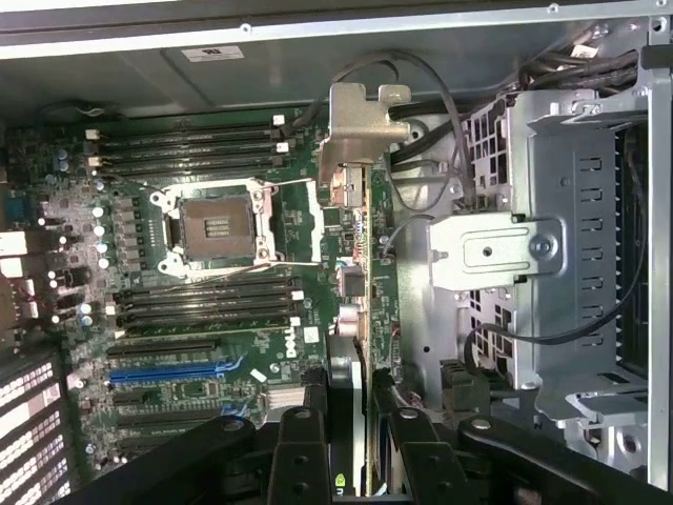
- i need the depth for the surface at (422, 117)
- 0.351 m, roughly.
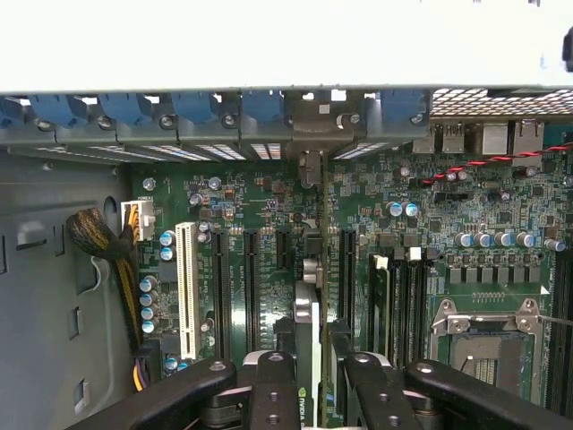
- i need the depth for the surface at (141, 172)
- 0.224 m, roughly.
